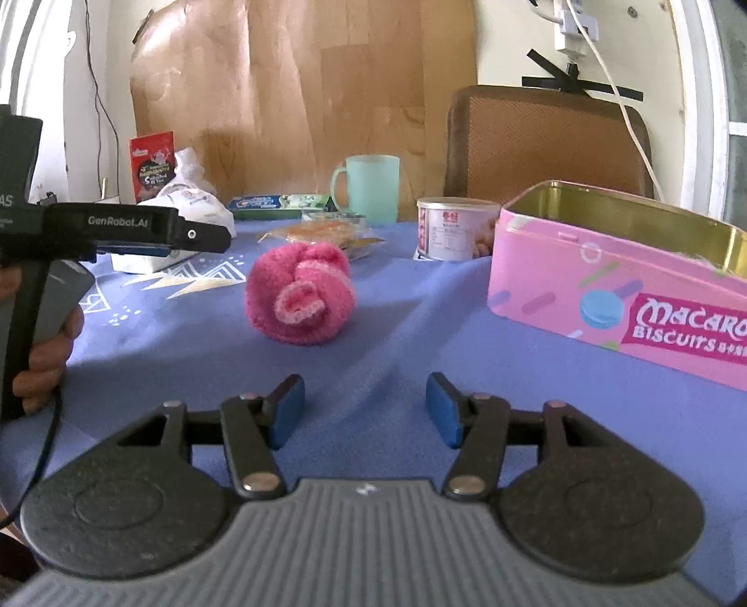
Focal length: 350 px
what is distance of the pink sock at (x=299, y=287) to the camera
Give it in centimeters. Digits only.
17
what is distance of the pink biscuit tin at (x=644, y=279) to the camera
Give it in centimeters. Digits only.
15
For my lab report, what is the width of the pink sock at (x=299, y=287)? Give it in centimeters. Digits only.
6
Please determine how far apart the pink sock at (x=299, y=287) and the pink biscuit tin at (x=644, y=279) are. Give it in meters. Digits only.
0.19
